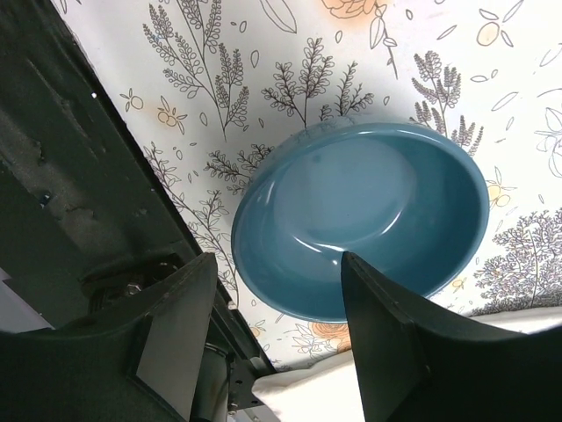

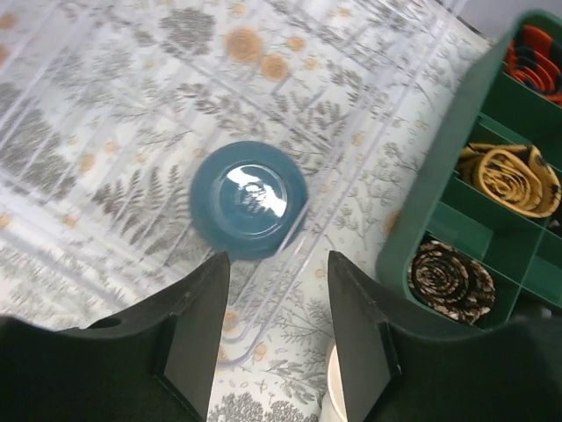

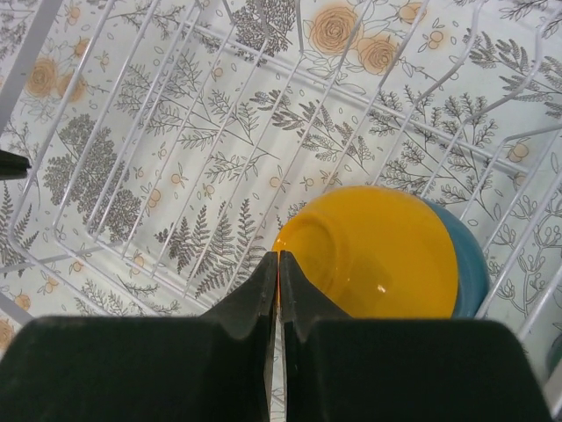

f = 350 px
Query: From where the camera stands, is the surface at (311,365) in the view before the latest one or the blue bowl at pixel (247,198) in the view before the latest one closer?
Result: The blue bowl at pixel (247,198) in the view before the latest one.
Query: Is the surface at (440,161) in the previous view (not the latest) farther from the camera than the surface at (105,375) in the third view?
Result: Yes.
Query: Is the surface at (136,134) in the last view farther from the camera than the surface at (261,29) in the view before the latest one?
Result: No.
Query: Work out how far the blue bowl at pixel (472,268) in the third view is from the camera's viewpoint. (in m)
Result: 0.188 m.
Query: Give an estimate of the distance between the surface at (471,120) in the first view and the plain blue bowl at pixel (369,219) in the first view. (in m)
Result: 0.072 m.
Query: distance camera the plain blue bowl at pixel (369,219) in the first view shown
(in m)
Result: 0.197 m.
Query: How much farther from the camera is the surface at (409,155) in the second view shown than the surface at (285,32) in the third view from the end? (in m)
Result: 0.241 m.
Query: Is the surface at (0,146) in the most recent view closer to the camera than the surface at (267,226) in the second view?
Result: No.
